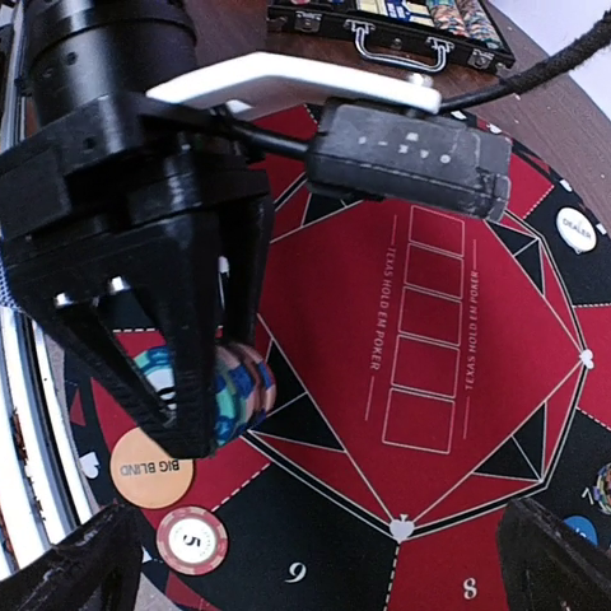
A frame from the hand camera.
Q: If the white dealer button at (x=574, y=229) and the held chips at (x=241, y=386) were slid sideways until both sat on one line of sight from the camera, which would be hidden behind the other, the held chips at (x=241, y=386) or the white dealer button at (x=574, y=229)?
A: the white dealer button
Q: From the viewpoint of someone standing in front of the camera but facing away from the lens, on which side, right or left, does the white dealer button at (x=574, y=229) sit relative to the held chips at (x=241, y=386)?
A: right
Q: Camera's-eye view: which sideways move, right or left, would carry the gripper clear of the white dealer button at (x=574, y=229)?
A: left
Q: After turning the picture upside down, would the held chips at (x=241, y=386) end up nearer the bottom edge than the white dealer button at (x=574, y=229)?
A: no
